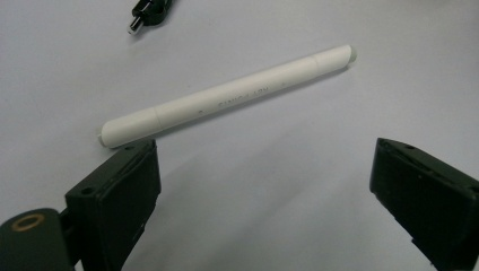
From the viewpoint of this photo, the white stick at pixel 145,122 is 12.1 cm away.
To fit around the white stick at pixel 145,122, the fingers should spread 1.2 cm.
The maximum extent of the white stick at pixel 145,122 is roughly 15.1 cm.
